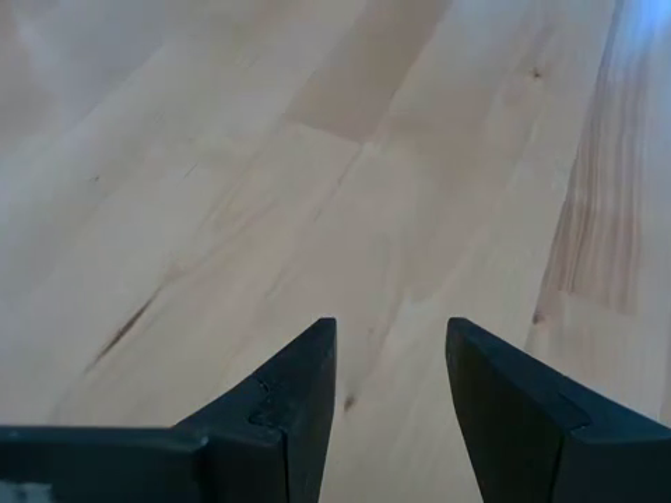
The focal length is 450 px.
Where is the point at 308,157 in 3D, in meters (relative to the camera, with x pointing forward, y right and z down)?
(0.219, -0.013, -0.045)

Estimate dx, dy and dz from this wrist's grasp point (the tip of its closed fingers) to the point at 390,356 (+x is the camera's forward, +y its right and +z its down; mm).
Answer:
(56, 7, 19)

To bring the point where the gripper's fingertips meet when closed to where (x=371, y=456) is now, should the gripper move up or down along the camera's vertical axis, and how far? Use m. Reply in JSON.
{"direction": "down", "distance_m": 0.047}

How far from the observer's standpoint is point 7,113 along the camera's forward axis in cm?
24.3

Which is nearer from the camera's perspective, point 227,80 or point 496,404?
point 496,404

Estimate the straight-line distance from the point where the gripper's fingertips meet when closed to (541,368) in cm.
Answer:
4.0

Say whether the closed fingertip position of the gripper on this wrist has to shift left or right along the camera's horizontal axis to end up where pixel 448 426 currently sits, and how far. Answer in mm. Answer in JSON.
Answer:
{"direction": "right", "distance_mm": 25}

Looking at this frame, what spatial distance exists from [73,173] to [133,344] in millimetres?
99

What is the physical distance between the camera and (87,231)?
0.201 meters

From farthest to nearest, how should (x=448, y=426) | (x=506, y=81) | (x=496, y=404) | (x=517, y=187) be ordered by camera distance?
(x=506, y=81)
(x=517, y=187)
(x=448, y=426)
(x=496, y=404)

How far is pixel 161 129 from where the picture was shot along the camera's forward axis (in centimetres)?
23.3

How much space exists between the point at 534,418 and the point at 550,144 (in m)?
0.189

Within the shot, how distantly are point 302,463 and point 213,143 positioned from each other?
189 mm

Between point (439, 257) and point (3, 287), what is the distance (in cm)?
17.9

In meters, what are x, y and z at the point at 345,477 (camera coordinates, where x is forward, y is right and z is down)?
(0.145, 0.003, 0.073)

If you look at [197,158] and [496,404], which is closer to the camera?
[496,404]

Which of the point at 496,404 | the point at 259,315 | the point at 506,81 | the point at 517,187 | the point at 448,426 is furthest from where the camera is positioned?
the point at 506,81

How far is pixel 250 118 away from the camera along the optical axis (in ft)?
0.771

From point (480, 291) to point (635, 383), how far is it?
0.062 metres

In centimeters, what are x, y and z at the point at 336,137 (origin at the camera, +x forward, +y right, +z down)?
(22.6, 0.0, -5.7)

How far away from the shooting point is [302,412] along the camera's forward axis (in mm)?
66

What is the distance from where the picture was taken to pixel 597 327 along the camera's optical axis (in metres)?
0.168

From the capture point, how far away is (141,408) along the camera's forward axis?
15.9 centimetres

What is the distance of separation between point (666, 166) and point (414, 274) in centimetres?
13.7

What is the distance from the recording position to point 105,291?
184mm

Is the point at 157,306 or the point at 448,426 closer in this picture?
the point at 448,426

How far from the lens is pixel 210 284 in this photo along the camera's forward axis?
184 millimetres
